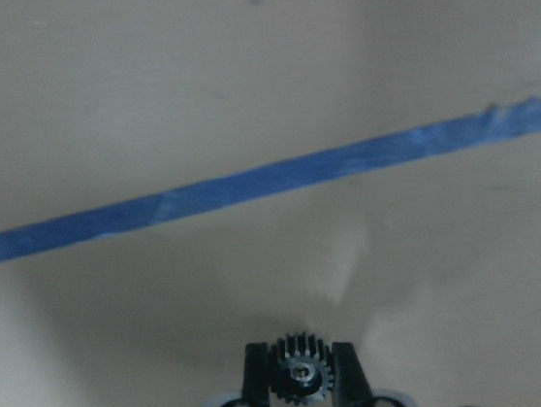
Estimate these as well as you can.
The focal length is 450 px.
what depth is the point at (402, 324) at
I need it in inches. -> 6.4
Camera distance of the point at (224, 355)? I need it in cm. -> 16.3
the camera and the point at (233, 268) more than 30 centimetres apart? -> Nope
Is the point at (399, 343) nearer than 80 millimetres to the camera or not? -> Nope
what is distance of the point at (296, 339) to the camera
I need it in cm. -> 14.8
